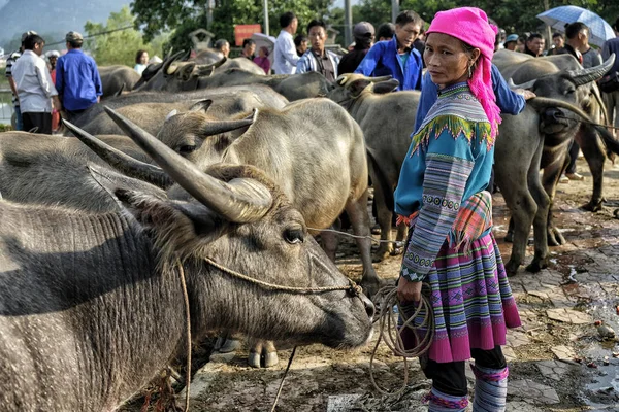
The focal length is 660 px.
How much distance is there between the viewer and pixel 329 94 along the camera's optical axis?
829 centimetres

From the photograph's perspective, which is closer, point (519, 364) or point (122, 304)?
point (122, 304)

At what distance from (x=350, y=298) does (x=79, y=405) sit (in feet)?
4.02

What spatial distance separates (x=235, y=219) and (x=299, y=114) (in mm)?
3534

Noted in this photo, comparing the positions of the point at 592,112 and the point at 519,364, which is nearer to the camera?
the point at 519,364

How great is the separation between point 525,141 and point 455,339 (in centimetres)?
380

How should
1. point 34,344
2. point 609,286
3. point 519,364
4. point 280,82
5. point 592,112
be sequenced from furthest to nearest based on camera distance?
point 280,82, point 592,112, point 609,286, point 519,364, point 34,344

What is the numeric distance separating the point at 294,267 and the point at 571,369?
2.68m

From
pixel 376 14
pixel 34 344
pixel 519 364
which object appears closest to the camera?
pixel 34 344

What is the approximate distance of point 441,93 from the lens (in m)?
2.87

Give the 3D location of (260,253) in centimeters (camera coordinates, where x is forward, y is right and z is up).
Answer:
(258, -19, -19)

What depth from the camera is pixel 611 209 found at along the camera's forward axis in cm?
880

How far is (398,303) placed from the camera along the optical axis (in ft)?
9.82

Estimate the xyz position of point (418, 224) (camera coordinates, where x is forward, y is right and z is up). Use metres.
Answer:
(2.74, 0.45, -0.07)

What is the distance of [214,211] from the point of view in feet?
7.45

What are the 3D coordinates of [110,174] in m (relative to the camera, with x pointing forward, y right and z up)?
(2.52, -0.76, 0.12)

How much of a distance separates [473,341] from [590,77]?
4784 millimetres

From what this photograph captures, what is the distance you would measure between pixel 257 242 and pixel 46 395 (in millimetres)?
908

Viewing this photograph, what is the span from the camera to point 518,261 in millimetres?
6426

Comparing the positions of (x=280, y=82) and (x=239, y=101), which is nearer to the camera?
(x=239, y=101)

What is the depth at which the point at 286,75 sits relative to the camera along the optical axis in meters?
9.56

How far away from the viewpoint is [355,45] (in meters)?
10.1

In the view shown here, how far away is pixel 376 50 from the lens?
26.3 ft
